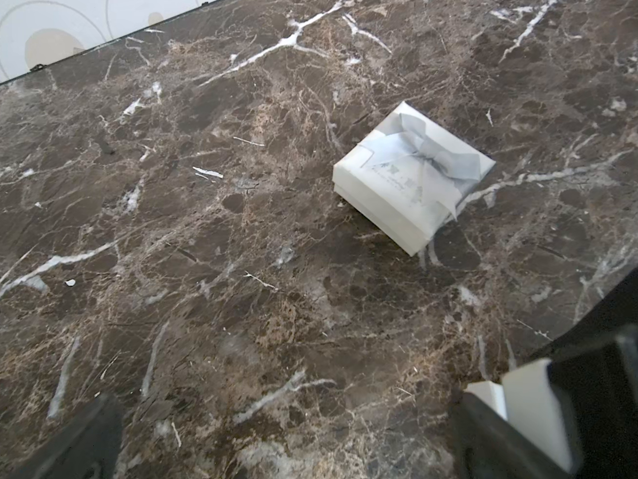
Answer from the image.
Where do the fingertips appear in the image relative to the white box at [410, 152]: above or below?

Below.

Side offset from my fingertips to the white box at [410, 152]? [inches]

Right by 3.2 in.

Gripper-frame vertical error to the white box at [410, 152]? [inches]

Up by 1.2 in.

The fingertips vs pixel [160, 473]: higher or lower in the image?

Higher.

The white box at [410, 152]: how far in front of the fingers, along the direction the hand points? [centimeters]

14.8 cm.

